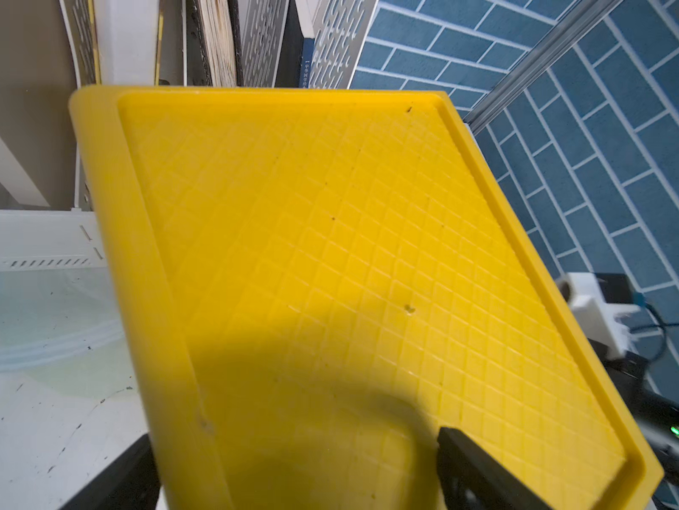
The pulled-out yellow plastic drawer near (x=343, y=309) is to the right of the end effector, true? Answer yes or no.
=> yes
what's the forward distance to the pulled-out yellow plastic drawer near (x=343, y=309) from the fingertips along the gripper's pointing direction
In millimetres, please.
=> 21
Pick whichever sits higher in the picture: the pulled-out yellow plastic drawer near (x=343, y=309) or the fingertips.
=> the pulled-out yellow plastic drawer near (x=343, y=309)
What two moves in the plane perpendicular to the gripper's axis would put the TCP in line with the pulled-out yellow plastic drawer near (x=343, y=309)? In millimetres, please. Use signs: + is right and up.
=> (15, 33)
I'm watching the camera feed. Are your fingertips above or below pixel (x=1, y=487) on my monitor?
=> above
